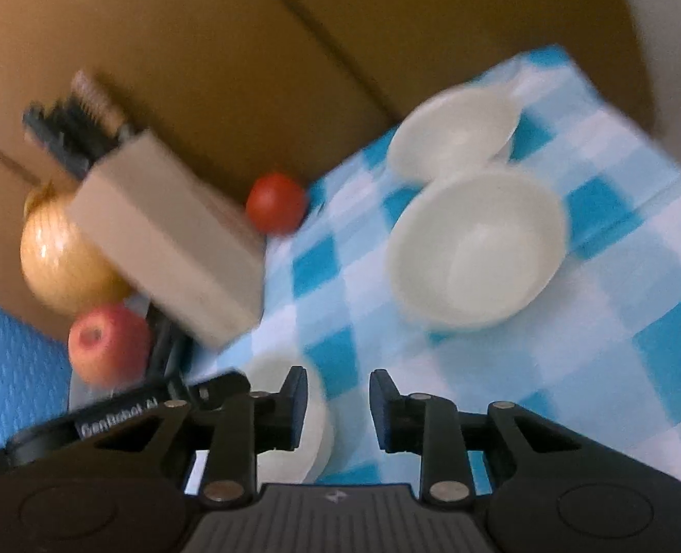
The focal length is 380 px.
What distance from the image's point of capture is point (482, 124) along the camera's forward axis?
29.0 cm

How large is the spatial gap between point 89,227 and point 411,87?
35.4cm

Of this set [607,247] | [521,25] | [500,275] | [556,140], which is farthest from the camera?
[521,25]

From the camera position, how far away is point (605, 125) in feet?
0.753

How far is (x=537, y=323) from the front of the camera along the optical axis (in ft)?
0.661

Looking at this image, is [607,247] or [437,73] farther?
[437,73]

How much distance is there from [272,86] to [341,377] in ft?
0.975

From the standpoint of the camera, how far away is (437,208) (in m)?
0.248

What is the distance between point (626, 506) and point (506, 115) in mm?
279

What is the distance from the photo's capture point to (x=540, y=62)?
0.313m

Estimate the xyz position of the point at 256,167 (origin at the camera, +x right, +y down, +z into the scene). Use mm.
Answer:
(-98, -128, 432)

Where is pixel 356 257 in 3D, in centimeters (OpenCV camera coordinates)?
(1.4, -1.7, 33.5)

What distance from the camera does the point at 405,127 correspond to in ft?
1.033

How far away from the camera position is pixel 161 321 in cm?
34.9

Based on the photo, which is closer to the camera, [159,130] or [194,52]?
[194,52]

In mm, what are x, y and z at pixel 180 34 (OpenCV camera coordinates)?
(-158, -245, 306)

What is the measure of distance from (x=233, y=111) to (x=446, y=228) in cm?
26.9

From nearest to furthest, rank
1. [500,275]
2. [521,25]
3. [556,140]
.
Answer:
1. [500,275]
2. [556,140]
3. [521,25]

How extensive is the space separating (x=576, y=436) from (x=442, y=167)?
0.287 meters

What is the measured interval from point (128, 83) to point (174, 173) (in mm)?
120

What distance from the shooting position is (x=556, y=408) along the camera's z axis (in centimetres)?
17.0

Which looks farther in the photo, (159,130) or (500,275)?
(159,130)

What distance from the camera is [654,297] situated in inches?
6.25
